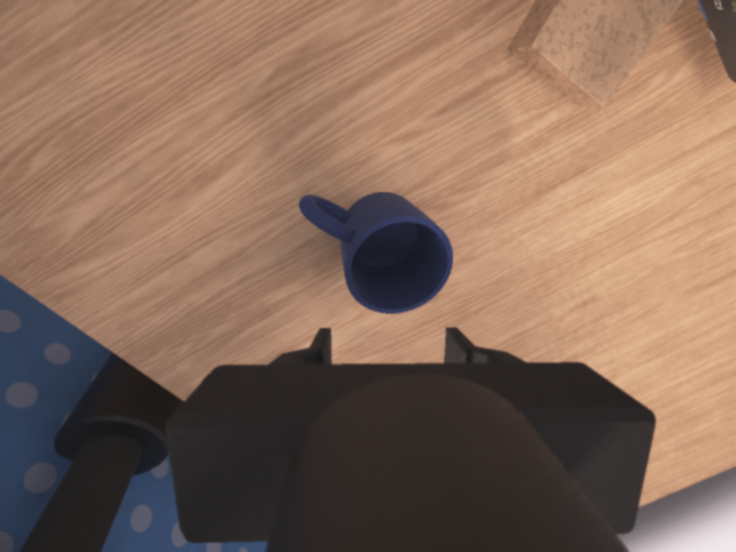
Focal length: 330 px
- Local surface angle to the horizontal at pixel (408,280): 87°
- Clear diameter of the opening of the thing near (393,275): 0.063 m
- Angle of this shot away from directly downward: 32°
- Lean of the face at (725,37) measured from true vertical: 11°
